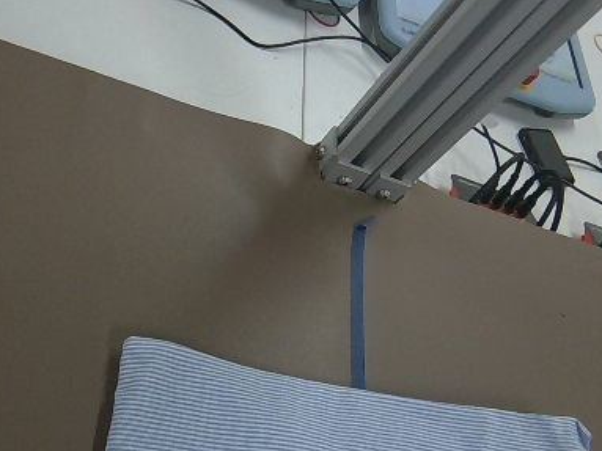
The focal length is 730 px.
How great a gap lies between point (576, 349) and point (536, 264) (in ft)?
0.236

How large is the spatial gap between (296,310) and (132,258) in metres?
0.106

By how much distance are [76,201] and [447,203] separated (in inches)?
11.22

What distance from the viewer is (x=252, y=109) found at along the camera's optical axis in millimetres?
675

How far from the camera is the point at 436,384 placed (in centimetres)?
47.5

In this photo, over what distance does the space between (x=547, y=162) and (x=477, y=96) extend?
0.394 m

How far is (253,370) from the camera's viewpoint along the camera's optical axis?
41.4 cm

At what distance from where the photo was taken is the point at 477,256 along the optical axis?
555 mm

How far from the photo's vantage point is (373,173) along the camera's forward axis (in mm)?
511

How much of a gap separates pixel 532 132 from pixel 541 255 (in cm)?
28.3

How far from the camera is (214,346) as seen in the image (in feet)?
1.355

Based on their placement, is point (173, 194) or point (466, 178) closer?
point (173, 194)

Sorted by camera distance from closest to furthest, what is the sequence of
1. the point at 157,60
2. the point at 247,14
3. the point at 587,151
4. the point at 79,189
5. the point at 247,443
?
1. the point at 247,443
2. the point at 79,189
3. the point at 157,60
4. the point at 247,14
5. the point at 587,151

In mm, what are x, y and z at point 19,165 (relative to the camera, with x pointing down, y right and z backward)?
(-34, -160, -414)

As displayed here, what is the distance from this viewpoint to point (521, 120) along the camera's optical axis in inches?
33.92

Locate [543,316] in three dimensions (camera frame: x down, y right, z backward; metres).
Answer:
(0.069, 0.182, -0.557)

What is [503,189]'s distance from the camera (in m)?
0.705

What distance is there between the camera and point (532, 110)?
88.2 centimetres

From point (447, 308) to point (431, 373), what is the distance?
2.18 inches

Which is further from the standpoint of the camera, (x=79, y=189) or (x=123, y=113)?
(x=123, y=113)

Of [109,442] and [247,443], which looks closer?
[109,442]

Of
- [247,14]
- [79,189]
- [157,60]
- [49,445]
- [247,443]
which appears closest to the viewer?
[49,445]

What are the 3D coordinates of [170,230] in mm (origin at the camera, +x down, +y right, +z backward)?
(3, -79, -439)
